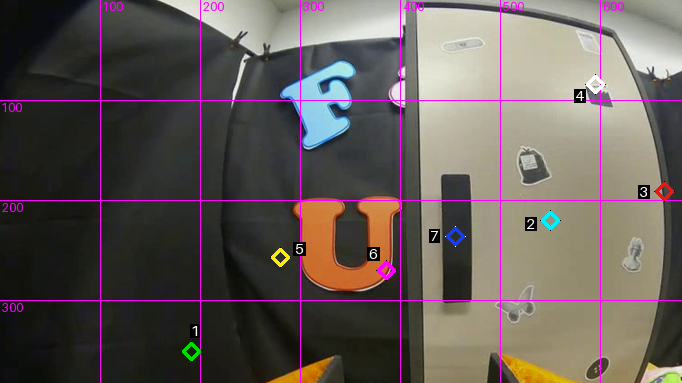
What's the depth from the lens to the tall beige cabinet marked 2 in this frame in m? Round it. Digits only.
0.26
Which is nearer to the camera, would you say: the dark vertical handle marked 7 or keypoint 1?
dark vertical handle marked 7
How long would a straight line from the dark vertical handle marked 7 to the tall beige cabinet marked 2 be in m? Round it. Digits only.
0.11
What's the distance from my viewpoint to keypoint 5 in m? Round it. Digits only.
0.81
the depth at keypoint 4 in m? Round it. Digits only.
0.27
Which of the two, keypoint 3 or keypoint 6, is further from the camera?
keypoint 6
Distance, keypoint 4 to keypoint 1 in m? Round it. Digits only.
1.10
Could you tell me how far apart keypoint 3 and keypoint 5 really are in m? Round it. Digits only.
0.89
